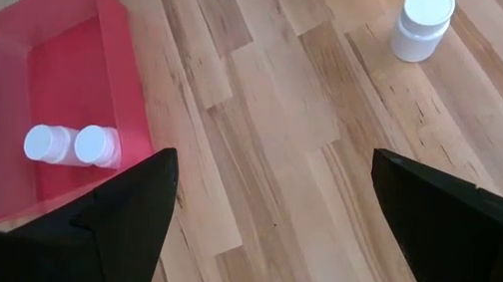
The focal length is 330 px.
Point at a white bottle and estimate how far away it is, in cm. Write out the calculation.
Location: (421, 26)
Endpoints: (400, 15), (445, 32)
Apparent size = sqrt((445 - 400)**2 + (32 - 15)**2) = 48 px
Actual size ~ 3.8 cm
Distance = focal length * actual size / apparent size = 330 * 3.8 / 48 = 26.1 cm
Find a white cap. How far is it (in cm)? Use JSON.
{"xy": [430, 3], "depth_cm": 24.6}
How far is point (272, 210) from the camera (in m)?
0.310
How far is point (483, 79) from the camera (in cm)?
28.5
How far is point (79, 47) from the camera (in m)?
0.435
